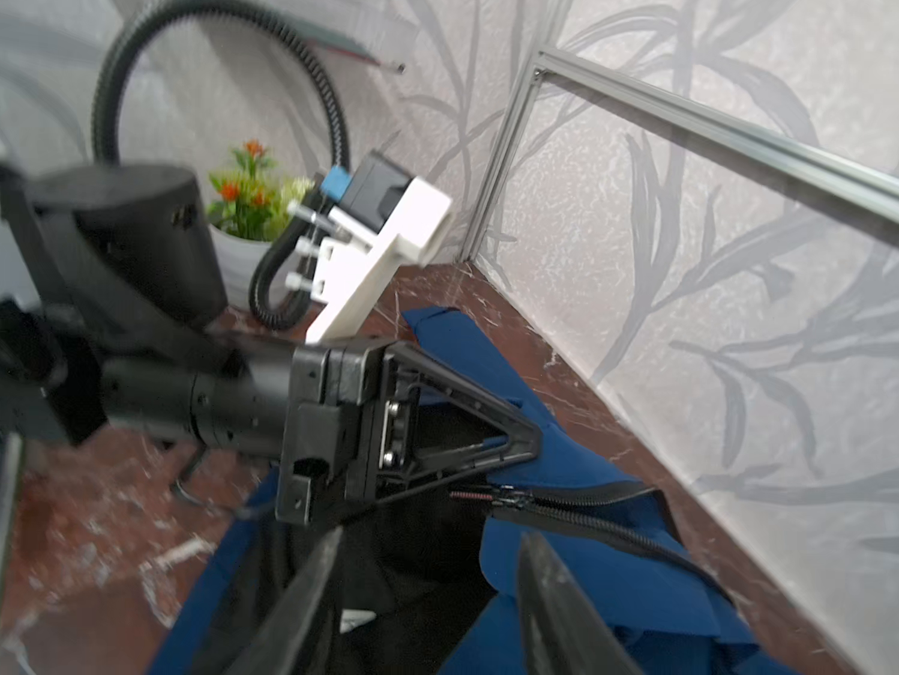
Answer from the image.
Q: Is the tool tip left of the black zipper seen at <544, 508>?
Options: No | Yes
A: Yes
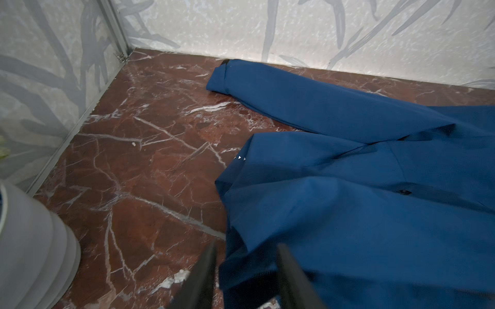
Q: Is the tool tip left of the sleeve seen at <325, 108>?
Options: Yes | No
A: Yes
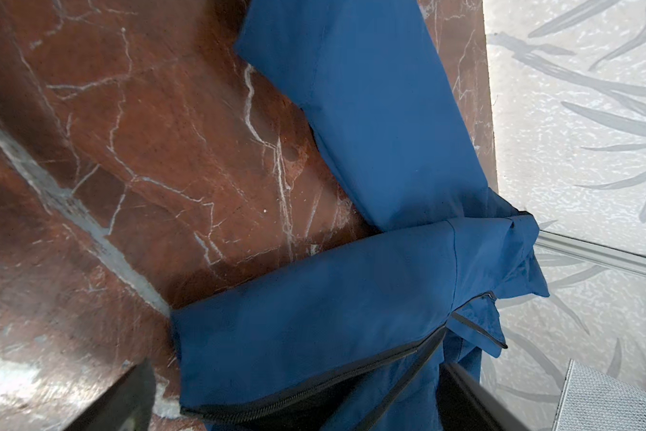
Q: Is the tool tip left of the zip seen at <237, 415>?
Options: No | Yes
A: No
